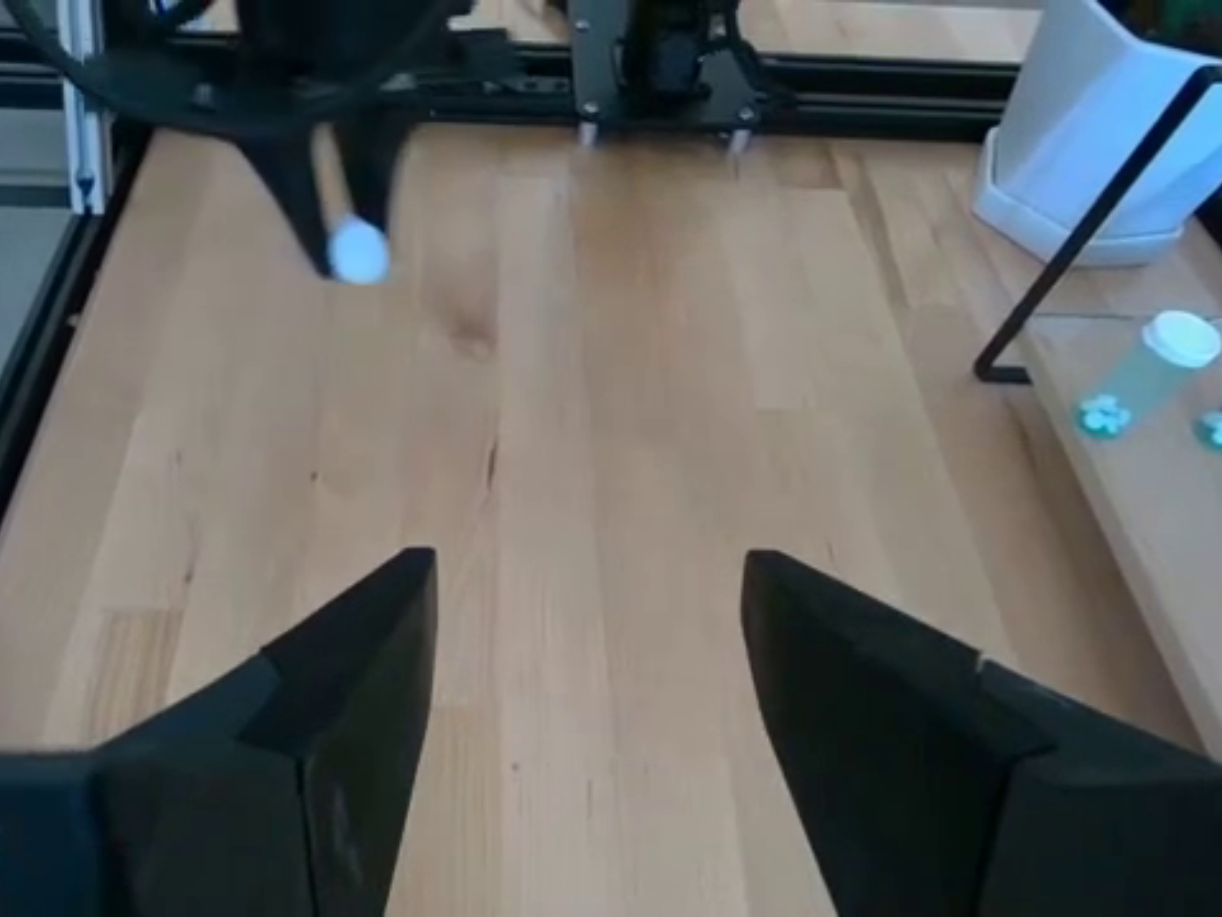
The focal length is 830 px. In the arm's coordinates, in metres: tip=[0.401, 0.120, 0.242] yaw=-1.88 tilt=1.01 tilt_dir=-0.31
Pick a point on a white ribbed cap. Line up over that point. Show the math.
White ribbed cap: pixel (1182, 334)
Where the gripper would land: (527, 902)
Error right in the image: about 0.273 m
Error up in the image: about 0.195 m
Image right, in the arm's axes = (cos(yaw), sin(yaw)) = (cos(-1.88), sin(-1.88)) = (-0.304, -0.953)
Image up, in the arm's axes = (-sin(yaw), cos(yaw)) = (0.953, -0.304)
Move = error right * image right + error up * image up = 0.273 * (-0.304, -0.953) + 0.195 * (0.953, -0.304) = (0.103, -0.319) m
Goal = tip + move = (0.401, 0.120) + (0.103, -0.319) = (0.504, -0.199) m
Length of the move = sqrt(0.103^2 + (-0.319)^2) = 0.335 m
Lined up before moving (within 0.02 m)? 0.335 >= 0.02, so no
